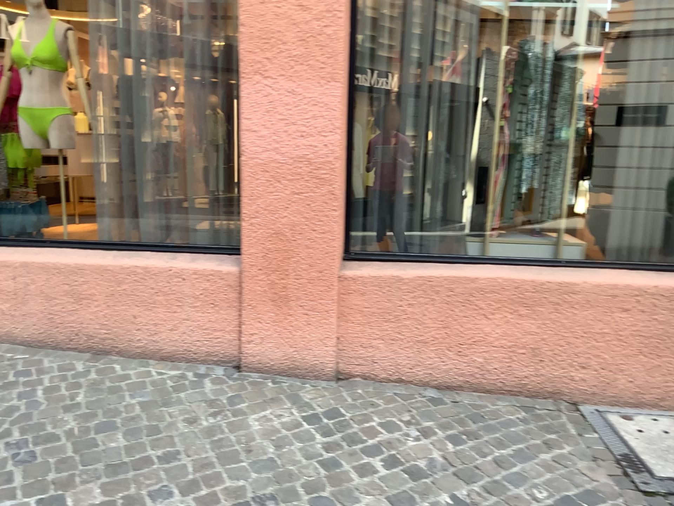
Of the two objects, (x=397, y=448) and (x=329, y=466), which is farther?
(x=397, y=448)

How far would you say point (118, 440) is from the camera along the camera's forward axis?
227cm

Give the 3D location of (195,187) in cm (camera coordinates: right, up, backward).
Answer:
(-81, 39, -330)

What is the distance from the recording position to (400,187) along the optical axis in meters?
3.18

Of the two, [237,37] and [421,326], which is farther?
[237,37]

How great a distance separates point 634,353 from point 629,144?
1.12m

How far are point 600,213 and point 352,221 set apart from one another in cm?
141

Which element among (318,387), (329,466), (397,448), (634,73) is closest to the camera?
(329,466)

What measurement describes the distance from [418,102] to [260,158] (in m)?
0.99

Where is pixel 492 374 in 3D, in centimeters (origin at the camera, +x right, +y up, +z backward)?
(83, -63, -289)

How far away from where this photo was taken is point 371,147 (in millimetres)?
3154

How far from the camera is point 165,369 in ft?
9.48

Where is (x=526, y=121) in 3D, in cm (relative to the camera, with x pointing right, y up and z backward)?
(116, 78, -332)

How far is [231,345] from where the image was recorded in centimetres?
298

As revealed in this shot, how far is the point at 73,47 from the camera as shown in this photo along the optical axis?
10.8ft

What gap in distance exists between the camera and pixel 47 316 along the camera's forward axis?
303cm

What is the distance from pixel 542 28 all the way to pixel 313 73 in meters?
1.50

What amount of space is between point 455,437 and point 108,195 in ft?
7.82

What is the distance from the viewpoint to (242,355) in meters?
2.97

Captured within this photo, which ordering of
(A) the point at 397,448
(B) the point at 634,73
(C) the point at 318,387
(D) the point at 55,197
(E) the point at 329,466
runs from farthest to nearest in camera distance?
(D) the point at 55,197, (B) the point at 634,73, (C) the point at 318,387, (A) the point at 397,448, (E) the point at 329,466

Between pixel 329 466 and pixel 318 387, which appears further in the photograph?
pixel 318 387

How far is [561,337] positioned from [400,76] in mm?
1620

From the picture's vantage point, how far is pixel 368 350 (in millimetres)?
2916
